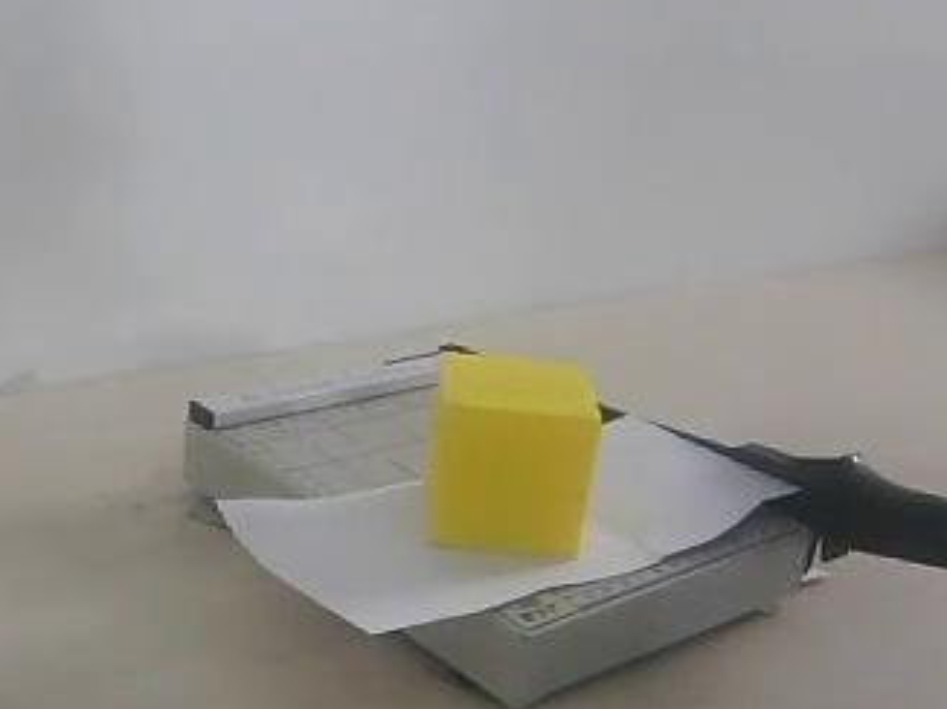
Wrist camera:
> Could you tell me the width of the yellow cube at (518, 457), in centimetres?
6.5 centimetres
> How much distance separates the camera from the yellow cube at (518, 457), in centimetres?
53.7 centimetres
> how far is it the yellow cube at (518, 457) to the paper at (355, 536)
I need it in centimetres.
7.2 centimetres
